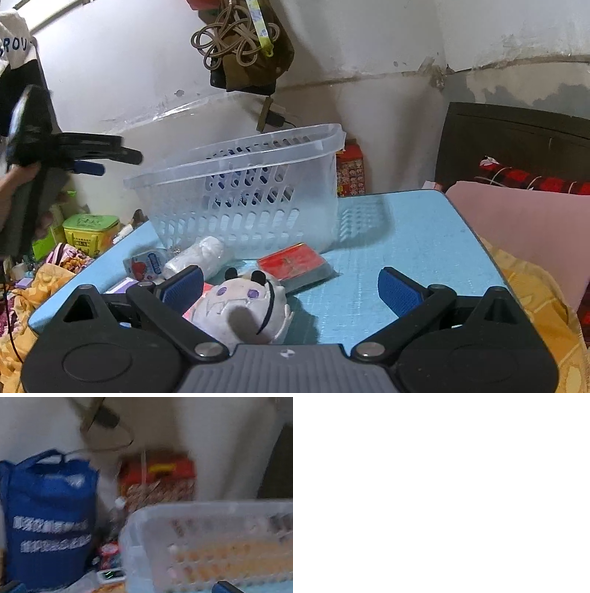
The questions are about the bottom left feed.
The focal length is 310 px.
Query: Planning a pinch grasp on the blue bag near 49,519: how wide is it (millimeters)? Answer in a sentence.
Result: My estimate is 246mm.
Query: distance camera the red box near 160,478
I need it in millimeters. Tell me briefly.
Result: Roughly 952mm.
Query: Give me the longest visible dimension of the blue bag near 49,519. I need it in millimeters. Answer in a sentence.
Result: I'd guess 374mm.
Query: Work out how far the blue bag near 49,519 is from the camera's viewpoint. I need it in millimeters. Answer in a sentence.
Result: It's roughly 732mm from the lens.
